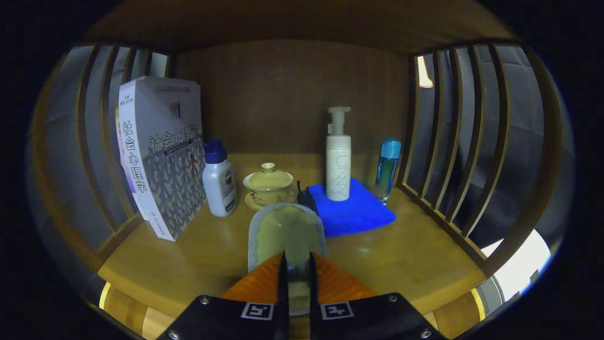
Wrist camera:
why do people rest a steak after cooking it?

resting lets the juices settle back into the meat so fewer run out when you cut it.

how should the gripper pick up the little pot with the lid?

grip it gently around the body and keep it level so the lid doesn't slide off.

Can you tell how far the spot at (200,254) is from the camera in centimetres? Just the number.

19.9

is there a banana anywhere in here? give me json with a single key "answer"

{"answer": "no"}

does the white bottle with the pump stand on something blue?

yes, it does

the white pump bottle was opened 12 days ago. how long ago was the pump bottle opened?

12 days ago

